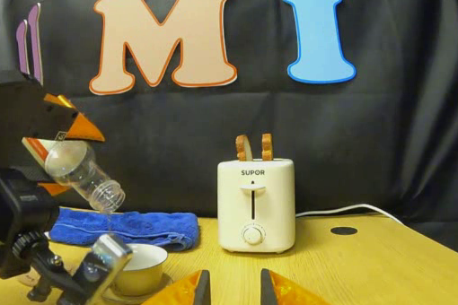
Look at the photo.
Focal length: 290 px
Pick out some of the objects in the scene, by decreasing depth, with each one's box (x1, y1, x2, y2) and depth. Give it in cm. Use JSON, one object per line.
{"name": "blue towel", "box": [48, 208, 199, 251], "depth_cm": 48.6}
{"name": "white toaster", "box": [217, 158, 295, 253], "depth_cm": 43.8}
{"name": "white bowl", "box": [113, 243, 168, 296], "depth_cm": 26.1}

